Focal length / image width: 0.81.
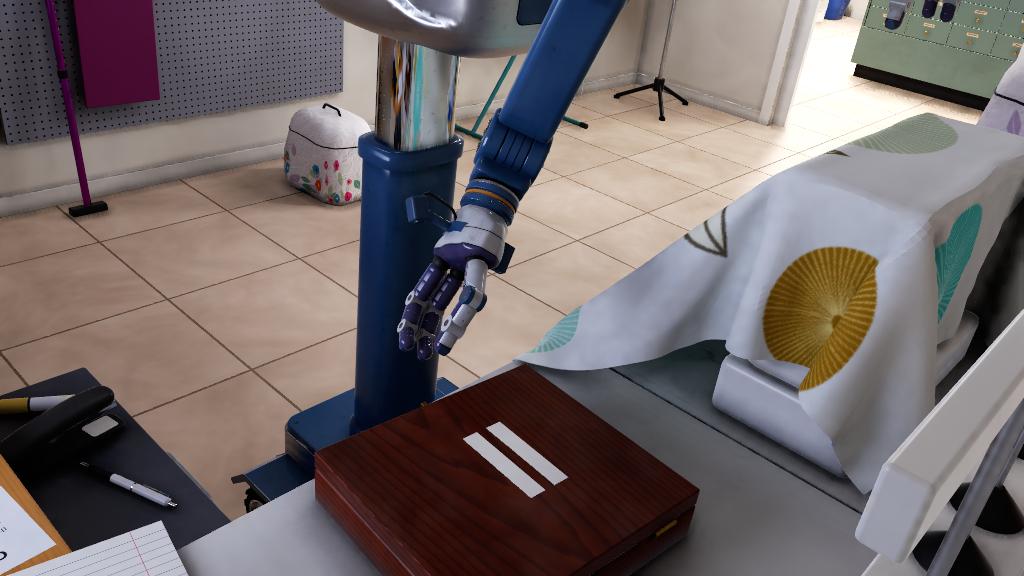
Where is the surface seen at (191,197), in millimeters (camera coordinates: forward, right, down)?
(3141, -1205, -340)

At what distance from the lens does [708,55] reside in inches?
193.57

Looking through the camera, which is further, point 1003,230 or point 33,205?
point 33,205

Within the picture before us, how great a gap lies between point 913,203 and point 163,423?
177.9 cm

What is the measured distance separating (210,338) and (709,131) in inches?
122.57

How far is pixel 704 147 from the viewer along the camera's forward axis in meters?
4.323

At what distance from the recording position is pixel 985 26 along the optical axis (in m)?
5.452

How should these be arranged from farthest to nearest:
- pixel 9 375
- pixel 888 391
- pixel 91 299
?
pixel 91 299 → pixel 9 375 → pixel 888 391

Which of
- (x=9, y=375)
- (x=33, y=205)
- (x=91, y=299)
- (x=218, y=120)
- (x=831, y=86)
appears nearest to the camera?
(x=9, y=375)

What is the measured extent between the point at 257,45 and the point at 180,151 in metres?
0.511

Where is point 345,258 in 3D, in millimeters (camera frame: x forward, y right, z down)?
(2850, -568, -101)

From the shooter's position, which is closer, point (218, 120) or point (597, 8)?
point (597, 8)

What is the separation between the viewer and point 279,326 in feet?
8.012

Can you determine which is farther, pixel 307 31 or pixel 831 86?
pixel 831 86

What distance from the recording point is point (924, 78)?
228.16 inches

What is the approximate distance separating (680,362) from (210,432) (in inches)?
52.71

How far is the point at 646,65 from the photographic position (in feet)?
17.152

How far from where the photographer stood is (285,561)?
0.741m

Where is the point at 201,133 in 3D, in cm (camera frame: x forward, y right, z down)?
(327.0, -121.6, -60.5)

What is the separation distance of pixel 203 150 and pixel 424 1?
2.517 m

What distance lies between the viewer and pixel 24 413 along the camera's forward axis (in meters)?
1.029

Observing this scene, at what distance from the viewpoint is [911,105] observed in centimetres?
557.5

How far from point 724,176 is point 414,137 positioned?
2919 millimetres
